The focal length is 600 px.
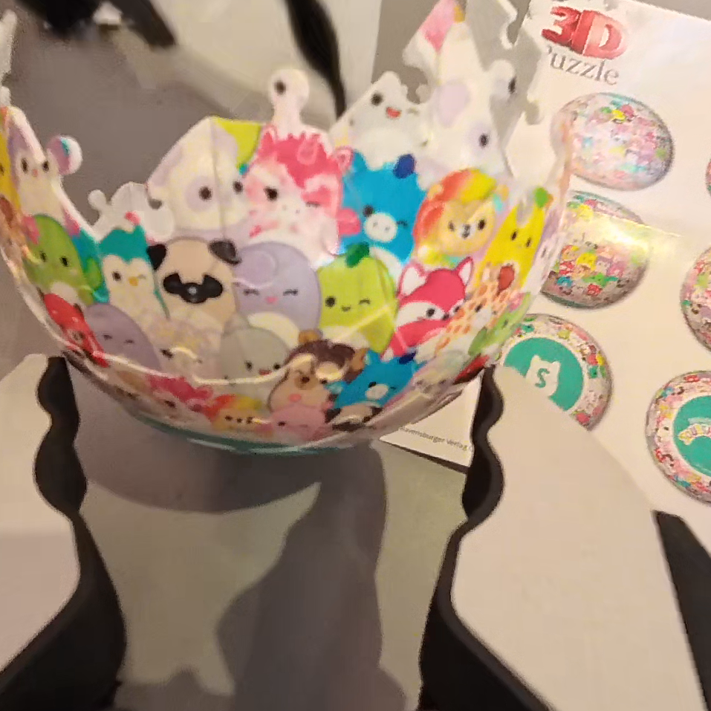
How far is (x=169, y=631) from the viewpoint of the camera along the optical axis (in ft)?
0.56

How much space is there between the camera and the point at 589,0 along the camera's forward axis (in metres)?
0.27

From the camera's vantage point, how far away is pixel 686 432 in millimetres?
213

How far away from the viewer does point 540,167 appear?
0.11 m

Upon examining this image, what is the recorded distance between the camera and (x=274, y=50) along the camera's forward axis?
0.14 meters

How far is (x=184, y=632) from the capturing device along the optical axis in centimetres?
17.1

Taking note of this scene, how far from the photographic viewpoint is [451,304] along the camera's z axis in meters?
0.10

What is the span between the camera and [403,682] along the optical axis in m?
0.17
